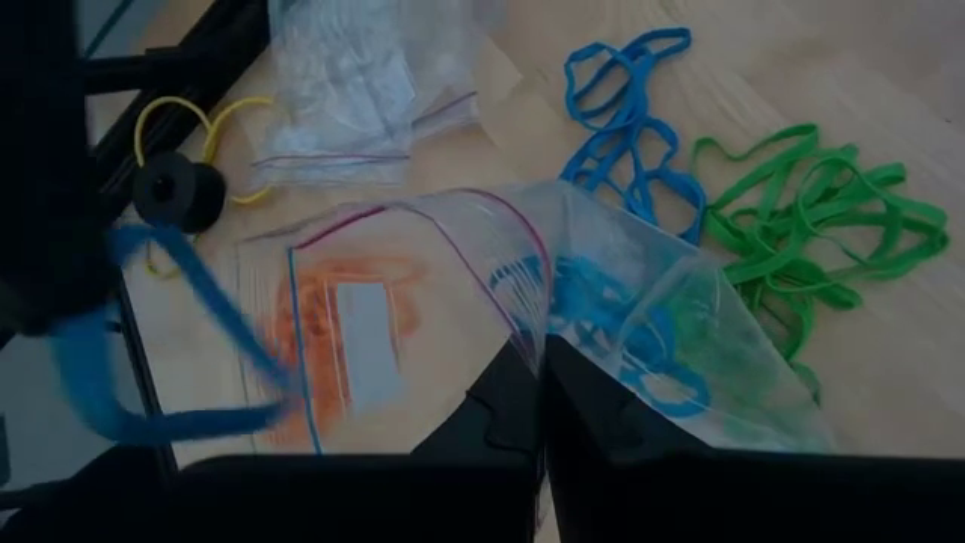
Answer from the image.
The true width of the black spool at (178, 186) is 0.077 m.
